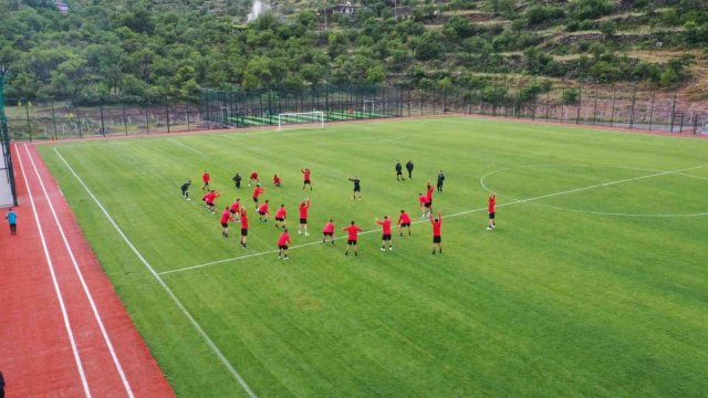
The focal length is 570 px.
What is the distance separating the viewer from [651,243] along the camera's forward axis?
22.5 m

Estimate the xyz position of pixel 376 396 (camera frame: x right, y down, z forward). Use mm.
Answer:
(495, 4307, 12398)

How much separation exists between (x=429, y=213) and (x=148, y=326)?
45.7ft

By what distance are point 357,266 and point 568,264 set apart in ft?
24.5

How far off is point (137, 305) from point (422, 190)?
18.0m

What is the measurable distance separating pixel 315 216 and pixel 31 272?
11788 mm

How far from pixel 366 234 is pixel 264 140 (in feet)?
99.8

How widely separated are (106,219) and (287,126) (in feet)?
127

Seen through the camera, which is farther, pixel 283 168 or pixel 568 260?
pixel 283 168

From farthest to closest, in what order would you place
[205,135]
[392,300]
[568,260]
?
[205,135] > [568,260] > [392,300]

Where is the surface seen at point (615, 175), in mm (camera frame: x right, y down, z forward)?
(16180, -1471, 35156)

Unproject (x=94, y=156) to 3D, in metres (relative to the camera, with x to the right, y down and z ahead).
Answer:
(-20.32, -3.34, 44.53)

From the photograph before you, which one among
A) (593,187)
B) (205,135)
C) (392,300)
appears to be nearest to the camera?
(392,300)

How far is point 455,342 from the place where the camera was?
14688 millimetres

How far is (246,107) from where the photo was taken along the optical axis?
67.9m

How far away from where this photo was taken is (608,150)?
146ft

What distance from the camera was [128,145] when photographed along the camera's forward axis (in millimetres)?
50094

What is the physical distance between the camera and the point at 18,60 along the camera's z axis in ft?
250

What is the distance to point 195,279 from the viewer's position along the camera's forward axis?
1923cm

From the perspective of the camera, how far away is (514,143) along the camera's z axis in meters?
48.6

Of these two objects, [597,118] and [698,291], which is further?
[597,118]

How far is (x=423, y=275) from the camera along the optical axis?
63.0 feet
